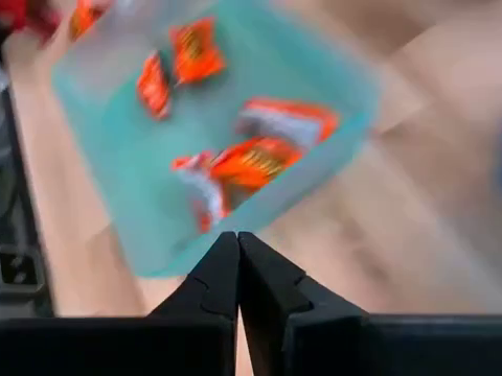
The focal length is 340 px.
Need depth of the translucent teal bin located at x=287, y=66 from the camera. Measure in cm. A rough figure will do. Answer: It's 29 centimeters away.
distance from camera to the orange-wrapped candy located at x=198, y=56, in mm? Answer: Depth: 319 millimeters.
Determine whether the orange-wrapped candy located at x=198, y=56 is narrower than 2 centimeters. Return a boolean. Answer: false
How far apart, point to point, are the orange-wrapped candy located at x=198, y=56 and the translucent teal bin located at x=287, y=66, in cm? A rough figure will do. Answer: Estimated: 8 centimeters.
